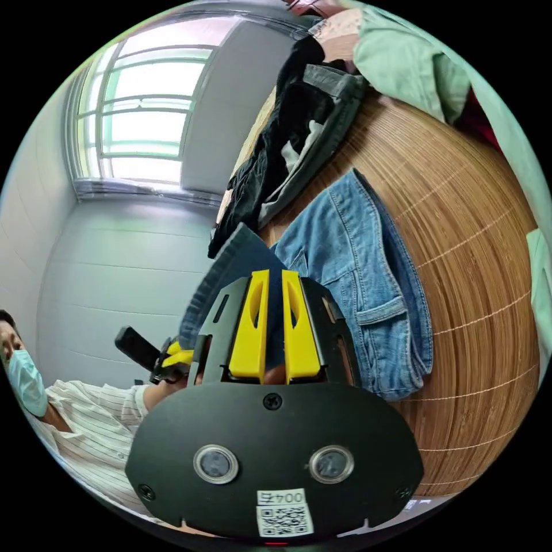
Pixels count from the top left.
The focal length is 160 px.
camera to the spot at pixel (393, 359) distance pls
Answer in cm.
=> 12.1 centimetres
The spot at pixel (140, 215) vs the spot at pixel (313, 169), which is nearer the lens?
=> the spot at pixel (313, 169)
From the camera, how far is the spot at pixel (254, 161) (cm)?
=> 50.2 centimetres
